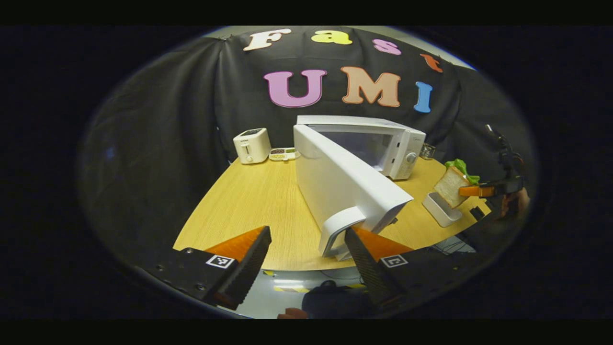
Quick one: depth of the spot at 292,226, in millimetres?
336 mm.
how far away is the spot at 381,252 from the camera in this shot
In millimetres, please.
87 mm.
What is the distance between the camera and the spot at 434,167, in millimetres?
599 mm.
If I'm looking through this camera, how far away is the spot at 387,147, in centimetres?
45.9 cm.
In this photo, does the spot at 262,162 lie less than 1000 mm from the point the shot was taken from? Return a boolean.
True
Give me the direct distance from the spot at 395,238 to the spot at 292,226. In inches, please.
9.6 in.
